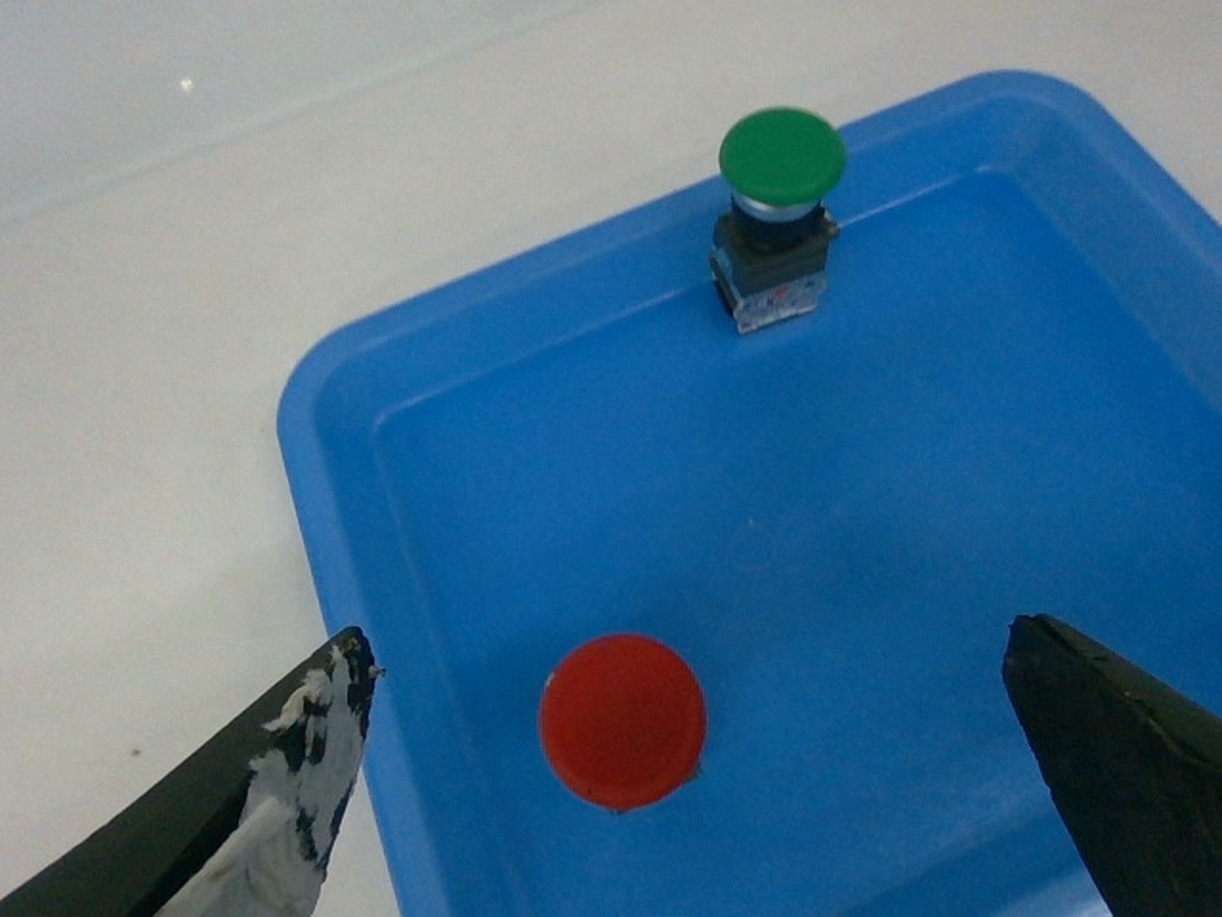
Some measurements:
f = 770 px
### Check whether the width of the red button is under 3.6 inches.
Yes

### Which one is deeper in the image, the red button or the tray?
Probably the tray.

